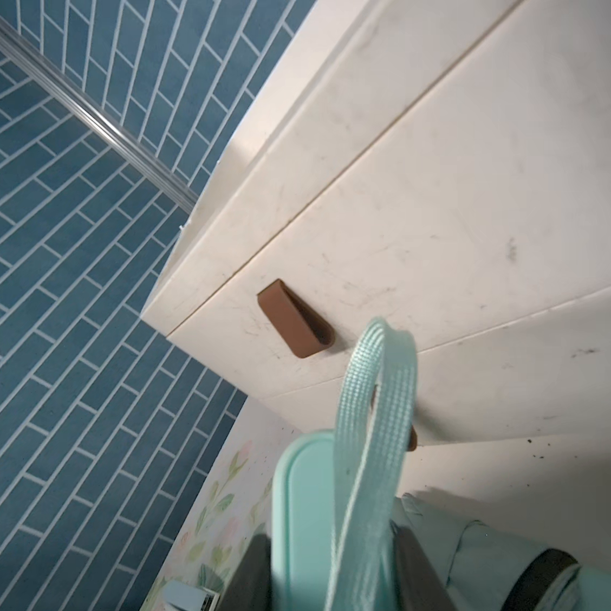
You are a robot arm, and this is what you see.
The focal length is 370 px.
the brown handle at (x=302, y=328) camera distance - 16.5 cm
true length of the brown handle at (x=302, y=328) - 3.6 cm
